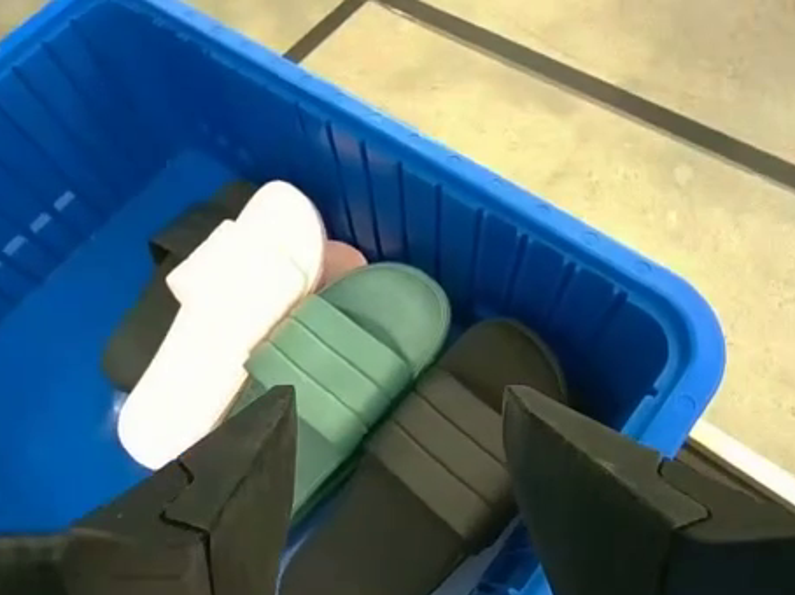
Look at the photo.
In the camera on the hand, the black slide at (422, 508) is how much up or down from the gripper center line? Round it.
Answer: down: 18cm
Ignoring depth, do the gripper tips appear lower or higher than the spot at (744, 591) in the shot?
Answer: higher
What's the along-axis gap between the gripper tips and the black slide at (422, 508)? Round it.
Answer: 19cm
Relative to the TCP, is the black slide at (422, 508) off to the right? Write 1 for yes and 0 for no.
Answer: 1
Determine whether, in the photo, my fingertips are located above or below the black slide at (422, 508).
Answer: above
